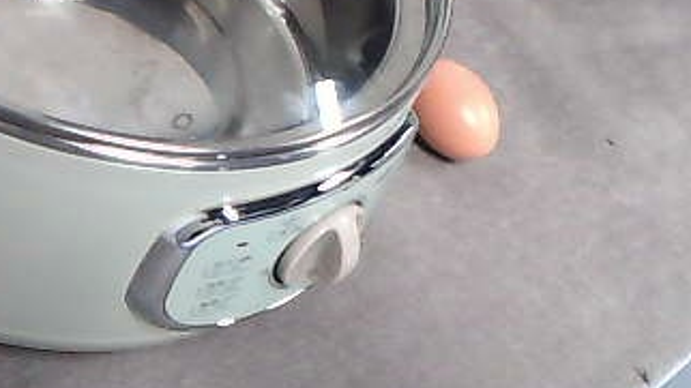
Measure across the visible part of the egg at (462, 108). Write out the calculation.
Real size ≈ 4.7 cm
Edge pixels: (438, 153), (480, 78)
Apparent size = √((480 - 438)² + (153 - 78)²) = 86 px
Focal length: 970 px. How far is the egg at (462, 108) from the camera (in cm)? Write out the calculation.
Depth = focal length · real size / apparent size = 970 · 4.7 / 86 = 53.0 cm
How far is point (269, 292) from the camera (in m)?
0.361
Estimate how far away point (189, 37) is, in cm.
45.8
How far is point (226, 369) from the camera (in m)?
0.401
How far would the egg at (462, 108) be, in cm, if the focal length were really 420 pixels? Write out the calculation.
Depth = focal length · real size / apparent size = 420 · 4.7 / 86 = 23.0 cm
